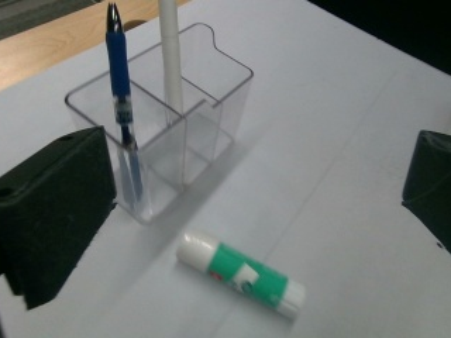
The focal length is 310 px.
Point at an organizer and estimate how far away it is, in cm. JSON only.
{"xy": [185, 137], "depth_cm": 20.4}
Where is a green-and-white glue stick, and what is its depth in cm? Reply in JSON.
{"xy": [203, 252], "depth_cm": 22.0}
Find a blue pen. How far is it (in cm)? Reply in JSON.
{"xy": [114, 35], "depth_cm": 18.2}
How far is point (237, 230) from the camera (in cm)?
26.0
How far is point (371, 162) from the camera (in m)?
0.33
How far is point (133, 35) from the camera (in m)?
0.38
